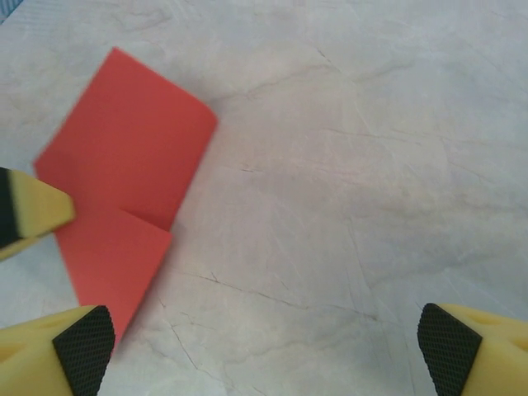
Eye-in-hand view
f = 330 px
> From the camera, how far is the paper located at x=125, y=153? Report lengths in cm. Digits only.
21.5
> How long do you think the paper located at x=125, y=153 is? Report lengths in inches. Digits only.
5.7
